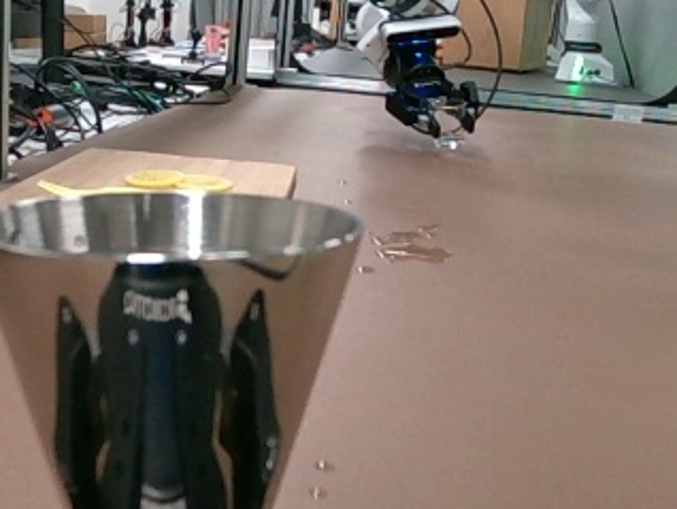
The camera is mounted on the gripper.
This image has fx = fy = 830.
Operator: Judge whether the cup near (162, 316) lies more than 200 millimeters away from the camera.
Robot: no
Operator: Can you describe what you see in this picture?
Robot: A shiny metal container stands close up on a brown work surface with some spilled liquid, a wooden board with yellow items behind it, and a robot arm gripping a small clear object further back.
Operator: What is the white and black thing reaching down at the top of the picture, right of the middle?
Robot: It is a robot arm with a black gripper.
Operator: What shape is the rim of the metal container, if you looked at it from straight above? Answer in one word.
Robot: Round
